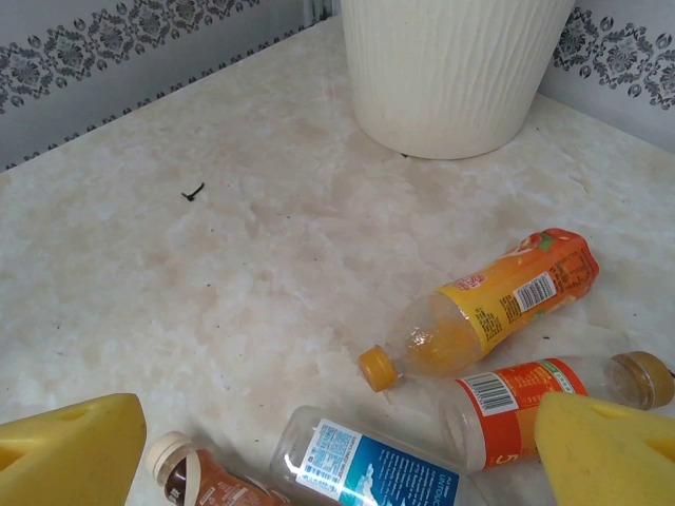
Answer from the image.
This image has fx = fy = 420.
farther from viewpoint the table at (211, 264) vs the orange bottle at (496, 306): the table
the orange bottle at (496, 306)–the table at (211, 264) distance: 27 centimeters
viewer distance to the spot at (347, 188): 47 centimeters
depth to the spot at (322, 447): 25 centimeters
